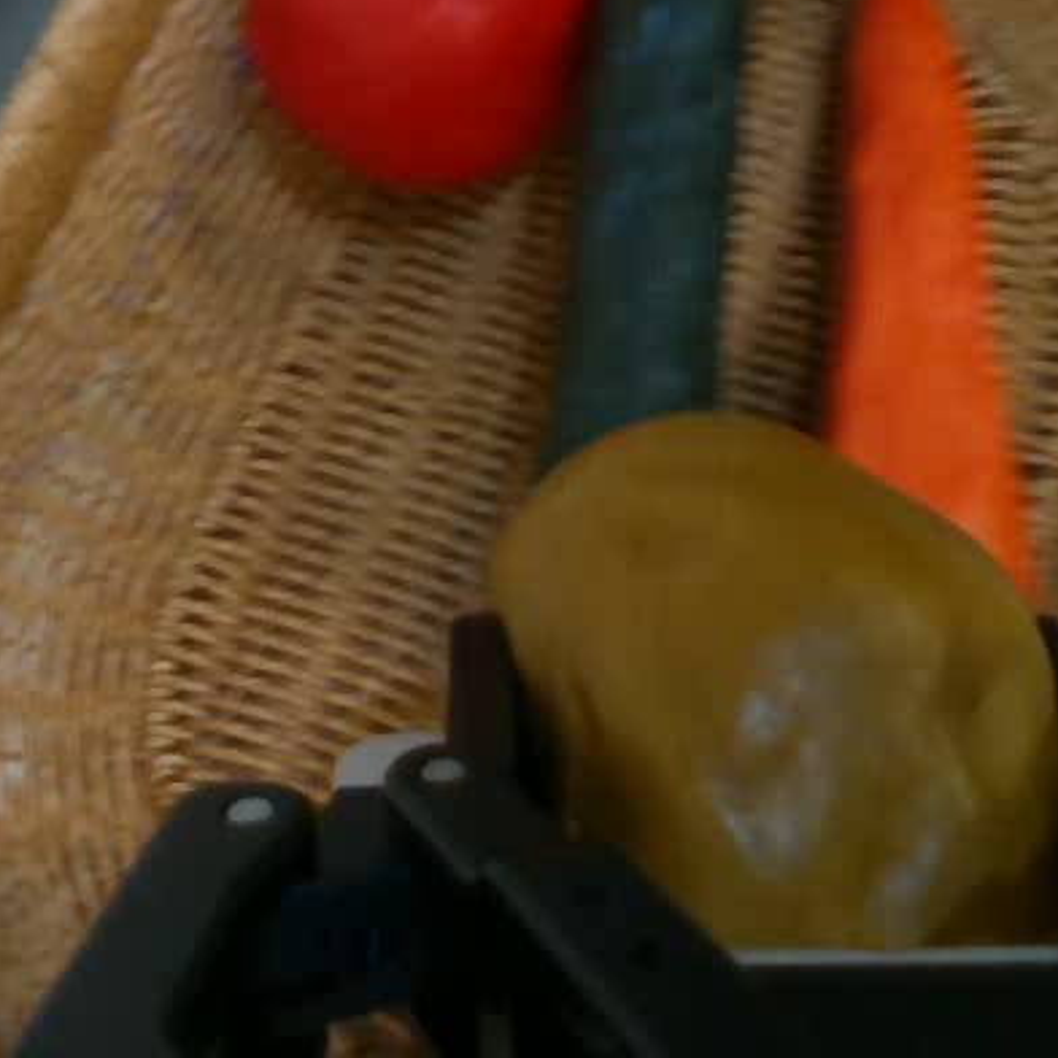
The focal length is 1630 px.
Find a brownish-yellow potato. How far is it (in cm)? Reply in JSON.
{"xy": [792, 692], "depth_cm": 14.5}
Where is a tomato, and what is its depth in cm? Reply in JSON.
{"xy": [414, 1], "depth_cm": 33.9}
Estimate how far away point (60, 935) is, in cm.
32.7
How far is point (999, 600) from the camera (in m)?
0.160
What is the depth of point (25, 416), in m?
0.360
